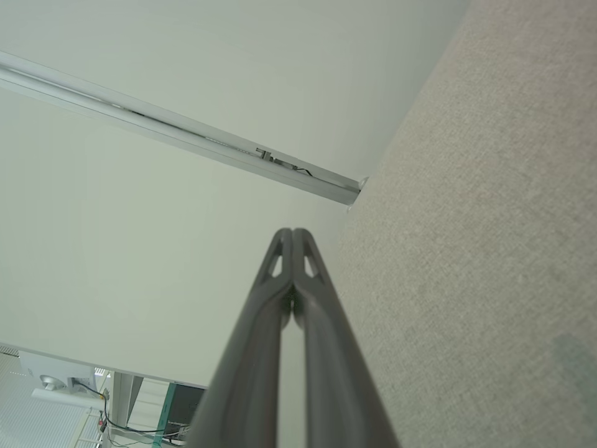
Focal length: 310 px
Let me know the depth of the spot at pixel (594, 316).
(A) 18.5cm (B) 12.7cm
-> B
Report the depth value at the spot at pixel (404, 180).
(A) 55.2cm (B) 17.5cm (C) 31.1cm
-> C
How much more distant than the spot at pixel (428, 42) is the spot at pixel (221, 335)?
(A) 93.5cm (B) 48.5cm
-> B
Could you work out the distance between the spot at pixel (497, 178) and the spot at pixel (487, 167)?
-> 1.5cm
Give the depth of the spot at pixel (487, 167) relative to the camera.
(A) 20.8cm (B) 11.3cm (C) 38.3cm (D) 6.1cm
-> A
